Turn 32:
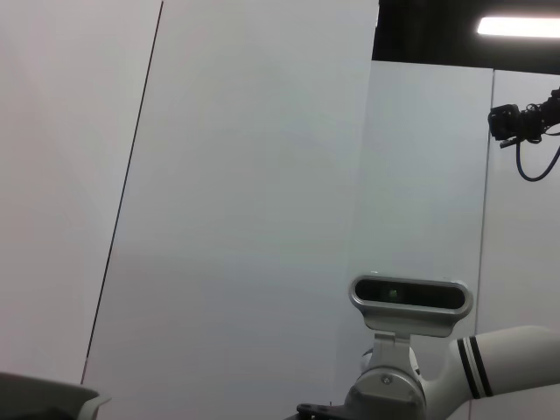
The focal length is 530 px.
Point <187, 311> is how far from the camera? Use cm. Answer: roughly 87.3 centimeters
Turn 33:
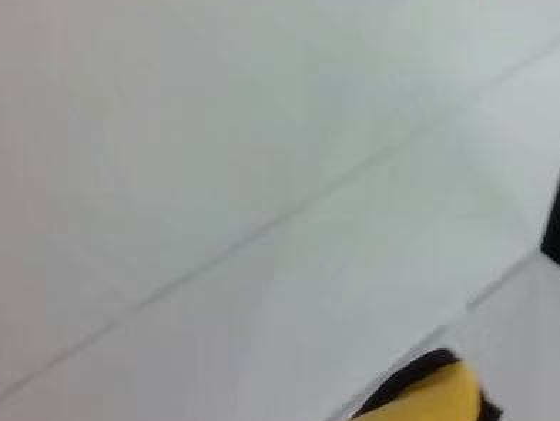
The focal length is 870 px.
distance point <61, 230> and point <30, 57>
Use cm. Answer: roughly 12.6 centimeters
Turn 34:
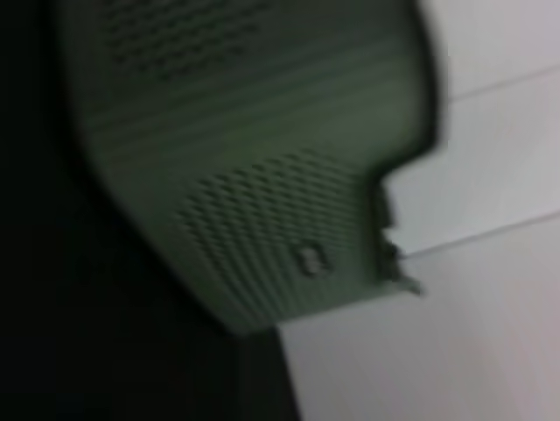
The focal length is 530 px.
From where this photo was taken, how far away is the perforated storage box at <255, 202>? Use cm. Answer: roughly 32.8 centimeters
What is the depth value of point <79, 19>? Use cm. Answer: roughly 29.4 centimeters
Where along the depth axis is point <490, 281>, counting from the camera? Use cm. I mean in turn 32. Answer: roughly 139.4 centimeters
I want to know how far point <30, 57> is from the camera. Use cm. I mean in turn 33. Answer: roughly 45.6 centimeters
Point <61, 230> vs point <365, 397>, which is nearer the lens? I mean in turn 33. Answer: point <61, 230>
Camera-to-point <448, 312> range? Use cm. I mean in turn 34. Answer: roughly 95.8 centimeters
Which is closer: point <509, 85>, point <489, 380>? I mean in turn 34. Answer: point <509, 85>
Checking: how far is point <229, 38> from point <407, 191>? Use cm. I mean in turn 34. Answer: roughly 62.1 centimeters
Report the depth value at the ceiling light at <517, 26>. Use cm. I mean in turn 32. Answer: roughly 372.7 centimeters
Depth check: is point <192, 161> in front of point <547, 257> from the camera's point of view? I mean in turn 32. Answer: yes
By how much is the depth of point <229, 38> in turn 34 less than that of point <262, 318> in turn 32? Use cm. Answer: 60.2 centimeters
